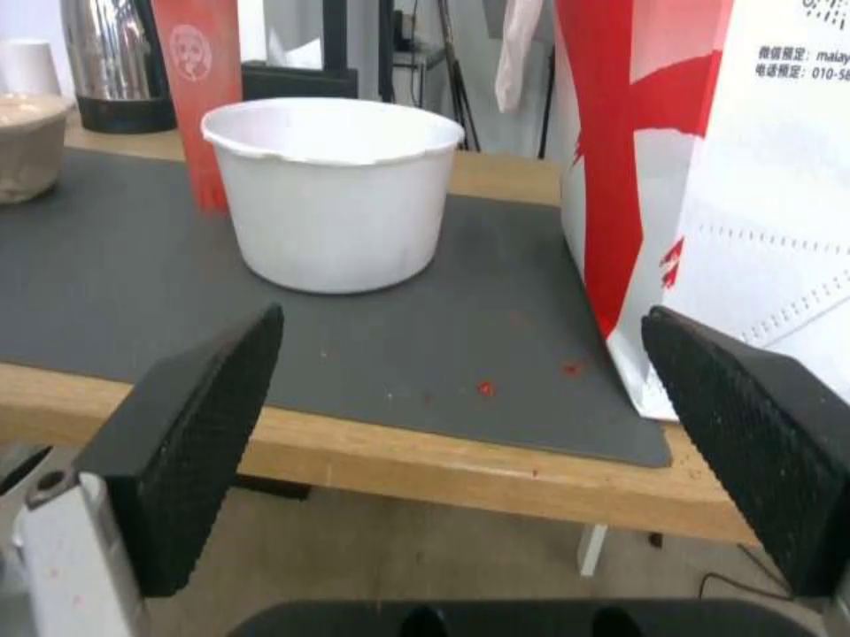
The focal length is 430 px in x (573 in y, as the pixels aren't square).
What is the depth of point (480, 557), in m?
1.080
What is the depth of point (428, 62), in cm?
213.1
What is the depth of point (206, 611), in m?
0.907
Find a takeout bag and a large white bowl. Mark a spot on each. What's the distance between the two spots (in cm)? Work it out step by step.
Takeout bag: at (708, 176), depth ≈ 22.9 cm
Large white bowl: at (332, 189), depth ≈ 31.5 cm
Difference in the image plane ≈ 22.1 cm
Depth difference = 31.5 - 22.9 = 8.6 cm
Straight-line distance = sqrt(difference in the image plane^2 + depth difference^2) = sqrt(22.1^2 + 8.6^2) = 23.7 cm
